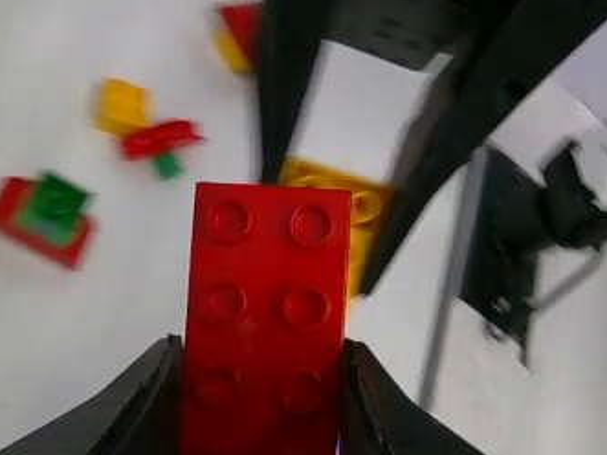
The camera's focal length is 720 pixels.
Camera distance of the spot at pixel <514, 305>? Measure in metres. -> 0.675 m
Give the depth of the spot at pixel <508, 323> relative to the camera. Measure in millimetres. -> 661 mm
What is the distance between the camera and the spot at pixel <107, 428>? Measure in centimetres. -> 9.3 cm
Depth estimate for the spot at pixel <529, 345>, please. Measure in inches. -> 27.1 in
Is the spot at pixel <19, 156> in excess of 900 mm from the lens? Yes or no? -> no
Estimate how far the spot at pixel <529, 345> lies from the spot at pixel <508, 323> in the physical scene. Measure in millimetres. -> 46 mm
